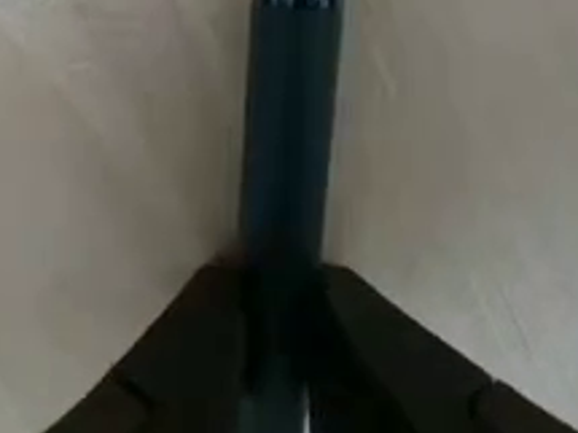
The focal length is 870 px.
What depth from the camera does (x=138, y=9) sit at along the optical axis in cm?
8.4

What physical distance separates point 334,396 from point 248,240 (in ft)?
0.06

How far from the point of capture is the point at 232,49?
8.6 cm

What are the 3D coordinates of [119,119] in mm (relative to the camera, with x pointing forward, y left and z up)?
(88, 18, 10)

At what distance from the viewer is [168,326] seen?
0.285 ft

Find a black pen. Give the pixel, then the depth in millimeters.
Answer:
(291, 71), 83 millimeters

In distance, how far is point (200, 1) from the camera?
8.4 centimetres

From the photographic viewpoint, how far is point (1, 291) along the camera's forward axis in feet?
0.31

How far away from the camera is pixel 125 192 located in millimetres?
91

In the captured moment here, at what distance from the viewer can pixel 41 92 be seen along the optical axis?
8.7 cm

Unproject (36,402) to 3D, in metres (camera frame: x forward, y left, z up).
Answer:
(0.101, 0.030, -0.022)

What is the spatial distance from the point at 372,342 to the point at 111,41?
0.127 feet

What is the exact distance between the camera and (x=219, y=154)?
0.296 feet
